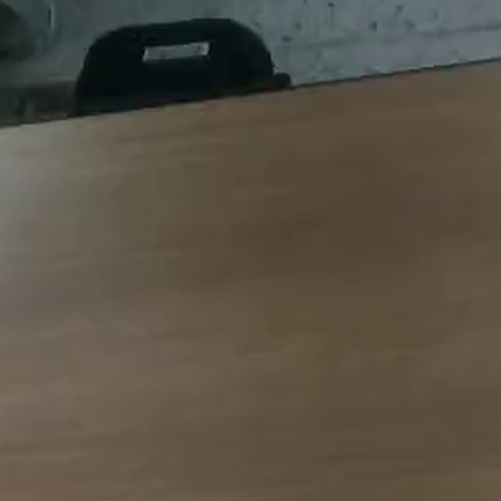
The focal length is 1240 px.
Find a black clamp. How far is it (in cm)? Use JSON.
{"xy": [172, 62], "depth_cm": 84.1}
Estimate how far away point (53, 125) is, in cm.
52.3
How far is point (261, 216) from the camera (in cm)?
52.0
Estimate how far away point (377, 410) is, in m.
0.521
